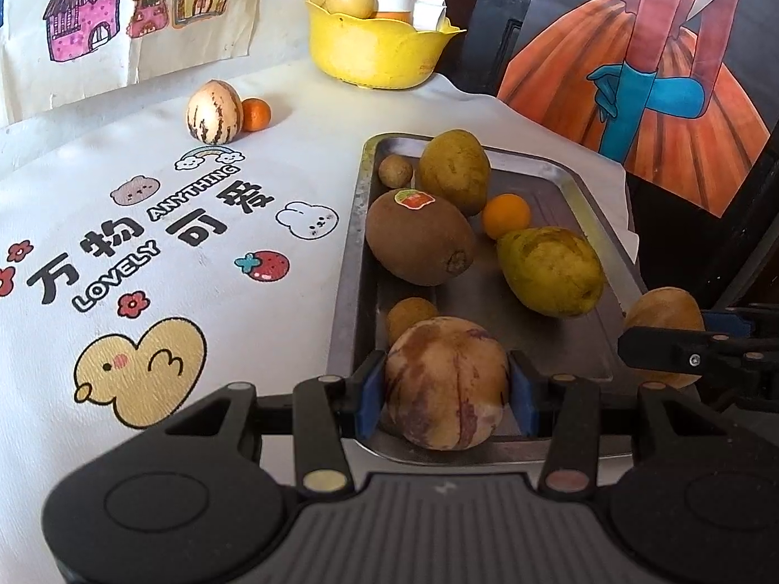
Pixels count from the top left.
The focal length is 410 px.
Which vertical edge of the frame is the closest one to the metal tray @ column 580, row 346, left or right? right
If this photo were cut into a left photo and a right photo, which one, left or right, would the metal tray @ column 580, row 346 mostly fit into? right
